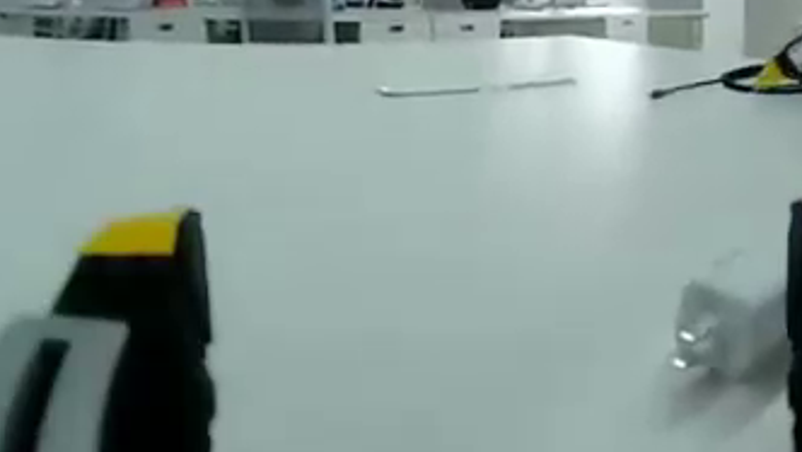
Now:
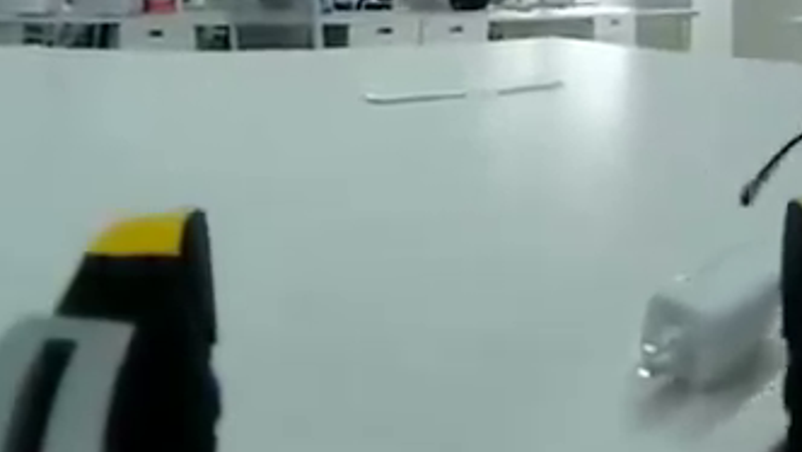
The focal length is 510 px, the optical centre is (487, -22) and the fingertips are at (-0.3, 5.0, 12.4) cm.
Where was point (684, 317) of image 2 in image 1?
[720, 305]
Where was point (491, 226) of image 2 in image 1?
[506, 219]
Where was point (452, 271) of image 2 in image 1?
[467, 266]
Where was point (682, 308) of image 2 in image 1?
[718, 294]
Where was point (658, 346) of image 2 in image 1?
[695, 335]
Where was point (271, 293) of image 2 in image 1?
[274, 286]
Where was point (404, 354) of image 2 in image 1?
[416, 350]
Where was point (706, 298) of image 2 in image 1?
[740, 286]
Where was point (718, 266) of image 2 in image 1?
[731, 262]
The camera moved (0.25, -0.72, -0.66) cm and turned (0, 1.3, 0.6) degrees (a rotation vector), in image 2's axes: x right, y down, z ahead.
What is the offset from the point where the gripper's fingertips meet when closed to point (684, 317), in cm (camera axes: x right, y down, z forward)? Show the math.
Same point in image 1: (720, 305)
Lens distortion: too large to triangulate
Depth by eye ≈ 13.4 cm
Right of the camera ≈ 6.6 cm
Down from the camera ≈ 11.4 cm
Offset = (right, down, depth) - fingertips = (6.6, 11.4, 13.4) - (-0.3, 5.0, 12.4) = (6.9, 6.4, 1.0) cm
Would closing now pinch that exact spot? no
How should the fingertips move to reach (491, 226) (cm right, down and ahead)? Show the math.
Same point in image 1: (506, 219)
Lens distortion: too large to triangulate
Depth by eye ≈ 28.6 cm
Right of the camera ≈ 0.2 cm
Down from the camera ≈ 15.1 cm
Offset = (right, down, depth) - fingertips = (0.2, 15.1, 28.6) - (-0.3, 5.0, 12.4) = (0.5, 10.1, 16.2) cm
Would closing now pinch that exact spot? no
